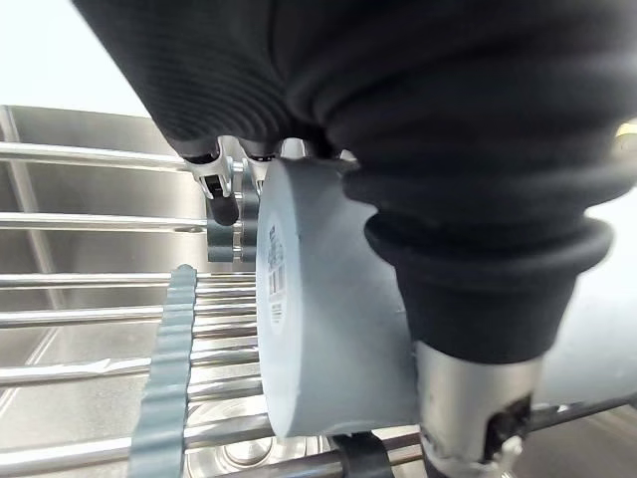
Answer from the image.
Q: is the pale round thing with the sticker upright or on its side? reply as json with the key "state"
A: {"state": "on its side"}
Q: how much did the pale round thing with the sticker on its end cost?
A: can't tell from the photo
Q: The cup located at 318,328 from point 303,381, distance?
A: 1.5 centimeters
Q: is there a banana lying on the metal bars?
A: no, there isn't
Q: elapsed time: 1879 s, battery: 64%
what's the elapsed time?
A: 1879 s
